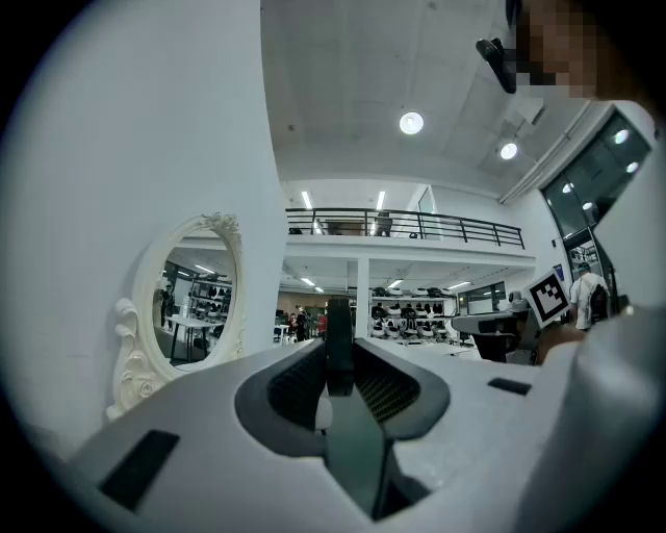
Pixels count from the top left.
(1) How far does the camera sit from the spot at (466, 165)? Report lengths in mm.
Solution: about 3430 millimetres
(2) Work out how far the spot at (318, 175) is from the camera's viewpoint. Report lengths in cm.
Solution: about 432.4 centimetres
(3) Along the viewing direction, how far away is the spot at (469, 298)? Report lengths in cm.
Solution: about 541.2 centimetres
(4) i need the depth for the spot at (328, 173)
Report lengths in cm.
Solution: about 426.3 centimetres
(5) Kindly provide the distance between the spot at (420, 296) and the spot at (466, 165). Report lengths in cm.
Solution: about 427.4 centimetres
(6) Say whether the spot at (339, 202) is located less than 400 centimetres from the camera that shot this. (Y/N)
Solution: N
